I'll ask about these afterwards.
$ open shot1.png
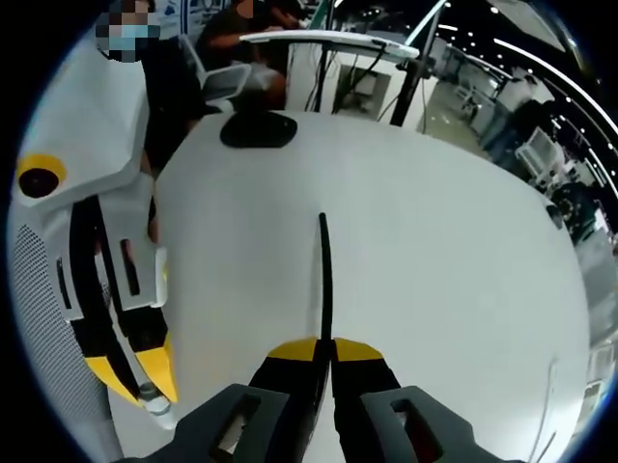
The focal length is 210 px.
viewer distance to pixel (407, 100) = 37.1 centimetres
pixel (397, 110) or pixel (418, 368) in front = pixel (418, 368)
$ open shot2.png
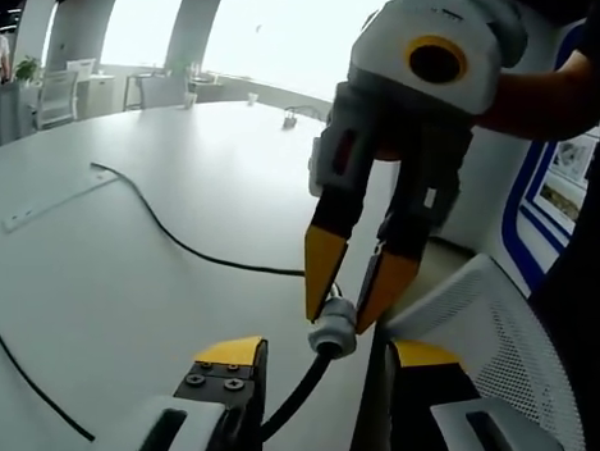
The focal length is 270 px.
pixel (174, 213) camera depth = 45.1 centimetres
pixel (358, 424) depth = 22.6 centimetres
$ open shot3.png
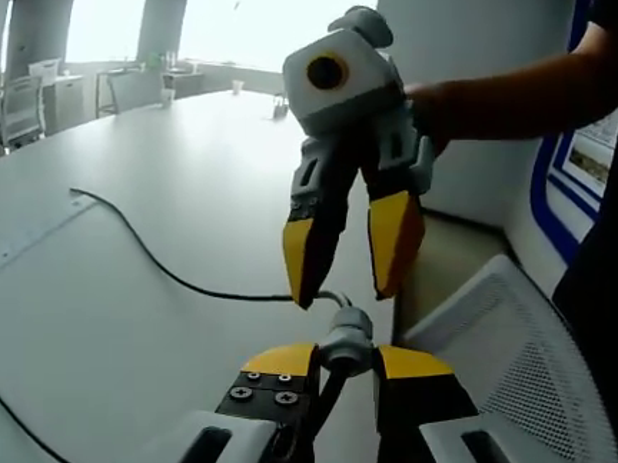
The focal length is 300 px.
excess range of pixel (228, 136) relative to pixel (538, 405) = 81.1 centimetres
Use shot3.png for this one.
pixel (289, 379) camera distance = 8.7 centimetres
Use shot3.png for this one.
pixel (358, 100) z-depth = 18.6 centimetres
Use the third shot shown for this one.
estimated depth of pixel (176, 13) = 234.1 centimetres
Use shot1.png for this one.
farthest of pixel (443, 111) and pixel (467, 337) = pixel (443, 111)
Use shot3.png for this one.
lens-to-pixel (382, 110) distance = 19.0 centimetres
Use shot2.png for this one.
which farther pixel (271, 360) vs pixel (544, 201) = pixel (544, 201)
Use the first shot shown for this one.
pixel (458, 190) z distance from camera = 23.9 centimetres
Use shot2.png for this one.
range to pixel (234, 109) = 156.8 centimetres
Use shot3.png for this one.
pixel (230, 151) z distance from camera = 84.9 centimetres
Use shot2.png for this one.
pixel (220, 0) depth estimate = 223.8 centimetres
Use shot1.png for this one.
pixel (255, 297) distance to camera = 14.1 centimetres
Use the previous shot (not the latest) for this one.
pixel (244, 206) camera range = 53.9 centimetres
